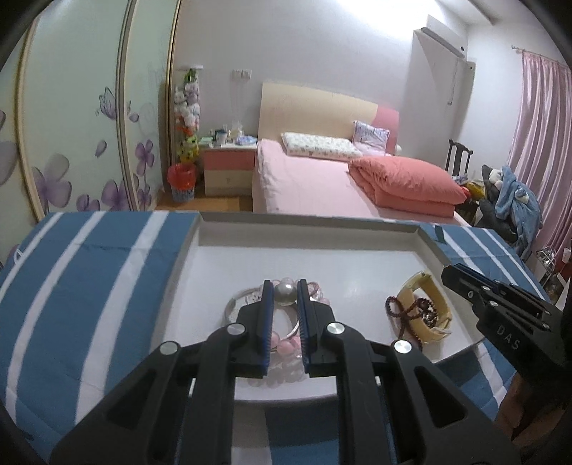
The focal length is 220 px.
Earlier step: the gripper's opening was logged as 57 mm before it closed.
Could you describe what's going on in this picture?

A black two-fingered gripper holds a small shiny bead above a white tray of small accessories on a striped cloth. Behind it is a bedroom with a pink bed, a bedside cabinet and wardrobe doors decorated with purple flowers and butterflies. A person's hand is partly visible at the right edge.

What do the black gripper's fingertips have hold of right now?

A small, shiny greyish bead

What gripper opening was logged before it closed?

57 mm

What distance separates the red bin at (182, 181) from the camera, in metres? Leave out the unit.

1.63

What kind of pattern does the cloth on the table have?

The cloth has white stripes on a blue background.

Let me know whether the nightstand at (229, 168) is farther from the camera than 0.7 m.

Yes

